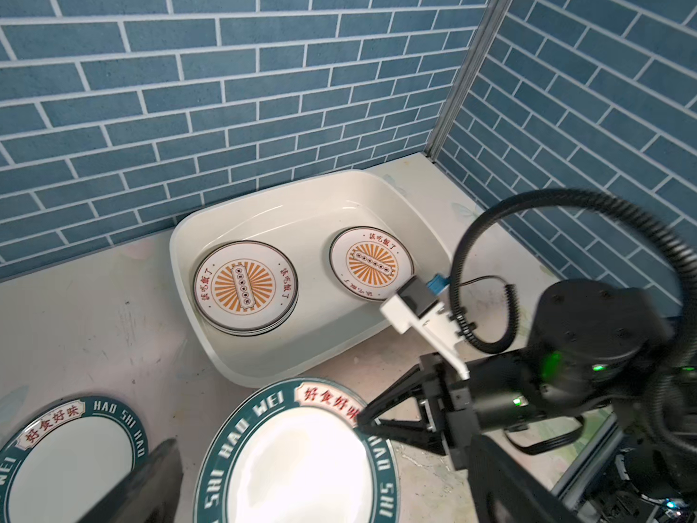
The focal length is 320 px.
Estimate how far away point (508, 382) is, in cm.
25.3
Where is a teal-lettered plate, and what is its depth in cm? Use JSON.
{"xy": [292, 466], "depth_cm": 30.9}
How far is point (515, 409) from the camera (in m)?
0.249
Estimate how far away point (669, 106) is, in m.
0.563
